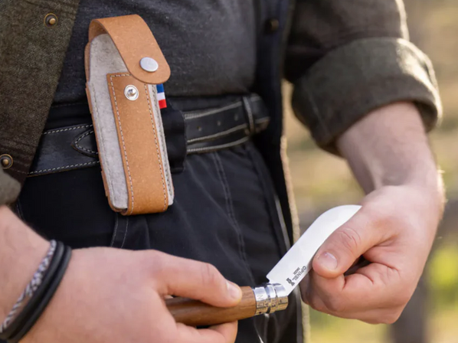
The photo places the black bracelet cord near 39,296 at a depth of 57.3 centimetres.
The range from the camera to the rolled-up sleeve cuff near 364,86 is 82.0 centimetres.
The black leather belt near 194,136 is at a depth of 72.5 centimetres.
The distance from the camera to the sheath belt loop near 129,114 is 66.8 centimetres.
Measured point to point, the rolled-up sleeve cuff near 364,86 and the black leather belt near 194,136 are 18.3 centimetres apart.
